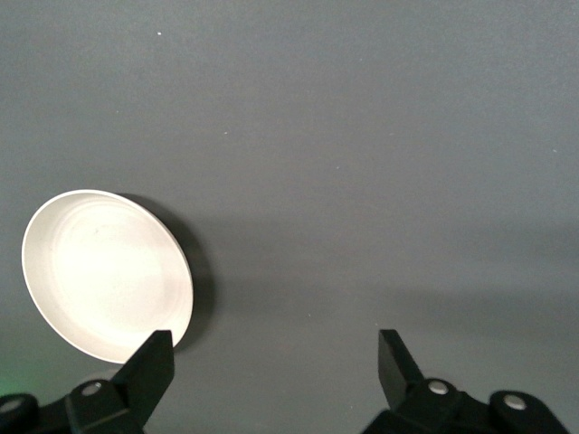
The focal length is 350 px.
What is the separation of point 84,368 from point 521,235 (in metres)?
0.518

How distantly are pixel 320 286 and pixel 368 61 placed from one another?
8.34 inches

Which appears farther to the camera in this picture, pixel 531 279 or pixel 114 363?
pixel 114 363

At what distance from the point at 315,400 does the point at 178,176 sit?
28.8 centimetres

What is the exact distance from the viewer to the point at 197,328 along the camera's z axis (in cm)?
39.4

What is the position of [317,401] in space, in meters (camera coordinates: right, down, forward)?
(0.030, 0.207, 0.393)

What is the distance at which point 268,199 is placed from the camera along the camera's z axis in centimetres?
33.9

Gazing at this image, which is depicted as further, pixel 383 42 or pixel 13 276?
pixel 13 276

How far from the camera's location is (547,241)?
0.999 feet

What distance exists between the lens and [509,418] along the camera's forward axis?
90mm

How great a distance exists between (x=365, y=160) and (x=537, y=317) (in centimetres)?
22.0

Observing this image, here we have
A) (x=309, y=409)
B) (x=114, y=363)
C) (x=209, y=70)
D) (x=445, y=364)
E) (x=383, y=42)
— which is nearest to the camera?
(x=383, y=42)

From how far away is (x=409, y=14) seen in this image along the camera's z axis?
0.277 metres

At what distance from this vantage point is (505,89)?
27.9cm

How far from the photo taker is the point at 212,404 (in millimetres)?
421

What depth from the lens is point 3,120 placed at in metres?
0.365

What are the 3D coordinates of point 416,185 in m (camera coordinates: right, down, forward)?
(0.111, -0.029, 0.311)
